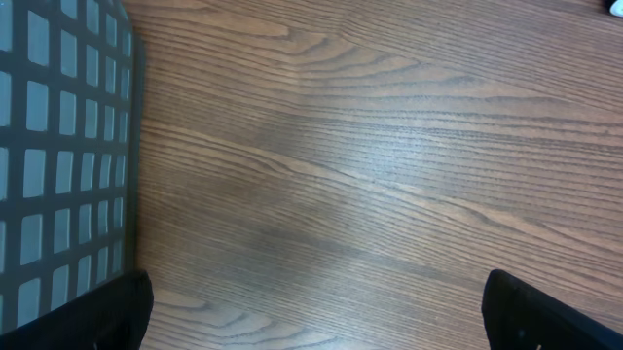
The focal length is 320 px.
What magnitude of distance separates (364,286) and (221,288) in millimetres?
143

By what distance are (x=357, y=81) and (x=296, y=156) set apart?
9.5 centimetres

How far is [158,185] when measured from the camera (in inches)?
12.38

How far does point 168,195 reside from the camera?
31.5cm

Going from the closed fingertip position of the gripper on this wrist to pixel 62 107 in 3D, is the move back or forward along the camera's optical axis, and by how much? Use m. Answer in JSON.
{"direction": "forward", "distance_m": 0.095}

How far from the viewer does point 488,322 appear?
0.283 feet

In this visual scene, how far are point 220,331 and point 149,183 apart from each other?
6.49 inches

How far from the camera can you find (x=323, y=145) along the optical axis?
310 millimetres

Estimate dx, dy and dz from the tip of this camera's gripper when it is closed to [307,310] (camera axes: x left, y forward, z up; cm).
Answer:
(0.5, 21.9, -10.0)

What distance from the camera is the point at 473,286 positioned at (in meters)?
0.311

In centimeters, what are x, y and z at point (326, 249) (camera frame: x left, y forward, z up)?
(-1.3, 31.3, -7.2)

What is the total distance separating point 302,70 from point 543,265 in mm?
306

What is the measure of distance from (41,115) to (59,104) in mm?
16

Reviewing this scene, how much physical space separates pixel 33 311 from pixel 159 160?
16.7 centimetres

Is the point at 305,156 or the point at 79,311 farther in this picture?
the point at 305,156

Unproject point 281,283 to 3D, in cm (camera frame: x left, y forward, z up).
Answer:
(3.1, 31.4, -10.7)

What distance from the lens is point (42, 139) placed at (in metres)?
0.176

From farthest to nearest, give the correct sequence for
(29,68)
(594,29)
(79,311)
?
(594,29) > (29,68) > (79,311)

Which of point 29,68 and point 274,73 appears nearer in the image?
point 29,68

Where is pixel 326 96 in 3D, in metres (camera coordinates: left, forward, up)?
(-0.013, 0.309, 0.078)

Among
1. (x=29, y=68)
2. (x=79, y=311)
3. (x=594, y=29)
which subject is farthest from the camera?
(x=594, y=29)

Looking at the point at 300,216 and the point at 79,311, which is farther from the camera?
the point at 300,216

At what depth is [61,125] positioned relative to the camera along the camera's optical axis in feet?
0.624

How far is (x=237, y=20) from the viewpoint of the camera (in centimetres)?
30.9

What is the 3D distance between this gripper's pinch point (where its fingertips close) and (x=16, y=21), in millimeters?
194

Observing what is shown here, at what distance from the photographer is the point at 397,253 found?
311 millimetres

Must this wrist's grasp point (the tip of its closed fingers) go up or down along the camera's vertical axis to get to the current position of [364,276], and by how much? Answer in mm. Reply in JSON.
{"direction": "down", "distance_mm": 66}
